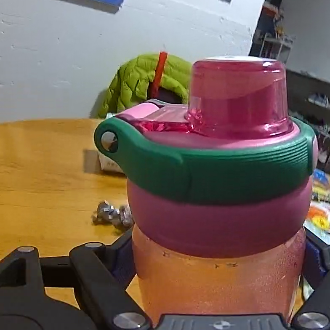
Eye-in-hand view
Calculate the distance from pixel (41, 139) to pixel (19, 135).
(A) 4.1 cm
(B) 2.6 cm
A
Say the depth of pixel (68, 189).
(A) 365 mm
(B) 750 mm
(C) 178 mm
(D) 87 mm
A
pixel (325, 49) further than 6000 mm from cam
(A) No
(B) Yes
A
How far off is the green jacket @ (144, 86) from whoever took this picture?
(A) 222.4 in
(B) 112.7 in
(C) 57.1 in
C
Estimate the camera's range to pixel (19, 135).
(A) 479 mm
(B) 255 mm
A
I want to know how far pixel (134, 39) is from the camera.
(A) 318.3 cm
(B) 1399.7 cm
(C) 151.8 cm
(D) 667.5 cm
C
